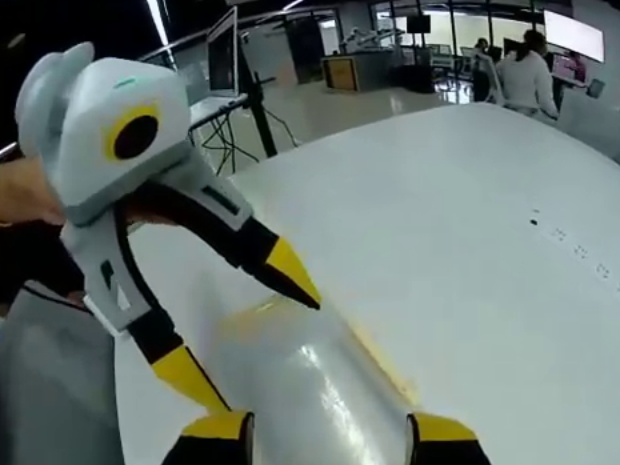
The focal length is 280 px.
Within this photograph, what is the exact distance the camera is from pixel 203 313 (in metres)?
0.310

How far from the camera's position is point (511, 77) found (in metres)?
1.485

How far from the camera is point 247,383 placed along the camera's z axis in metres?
0.229

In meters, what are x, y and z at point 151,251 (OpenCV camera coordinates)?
(-0.291, 0.023, 0.457)

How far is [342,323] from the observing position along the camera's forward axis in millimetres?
261

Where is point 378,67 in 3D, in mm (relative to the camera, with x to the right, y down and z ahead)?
(1085, -2897, 4139)

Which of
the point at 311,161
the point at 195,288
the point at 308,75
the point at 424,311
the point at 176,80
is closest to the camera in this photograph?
the point at 176,80

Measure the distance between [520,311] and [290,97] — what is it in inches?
213.65

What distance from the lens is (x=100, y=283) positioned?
111 mm

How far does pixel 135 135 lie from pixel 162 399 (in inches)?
10.31

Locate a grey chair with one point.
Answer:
(51, 404)

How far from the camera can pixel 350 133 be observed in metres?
0.668

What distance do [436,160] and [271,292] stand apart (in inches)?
15.41

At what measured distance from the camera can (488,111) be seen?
0.737 metres

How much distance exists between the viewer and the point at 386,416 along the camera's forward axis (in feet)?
0.591

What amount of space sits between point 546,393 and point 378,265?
22.6 centimetres

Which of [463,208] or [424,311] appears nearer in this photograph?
[424,311]

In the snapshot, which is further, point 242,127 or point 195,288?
point 242,127
